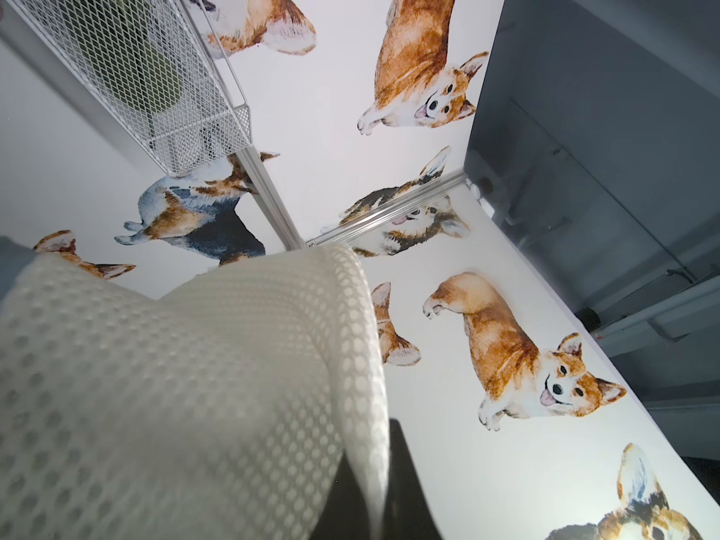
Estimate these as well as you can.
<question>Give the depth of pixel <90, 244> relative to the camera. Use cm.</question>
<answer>57.1 centimetres.</answer>
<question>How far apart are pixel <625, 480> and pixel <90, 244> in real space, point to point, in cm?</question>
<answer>107.5 centimetres.</answer>
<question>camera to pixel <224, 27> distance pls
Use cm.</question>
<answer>39.4 centimetres.</answer>
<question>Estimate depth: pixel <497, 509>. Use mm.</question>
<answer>567 millimetres.</answer>
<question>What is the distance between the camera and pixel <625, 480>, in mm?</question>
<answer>553 millimetres.</answer>
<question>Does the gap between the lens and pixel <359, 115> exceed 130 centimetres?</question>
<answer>No.</answer>
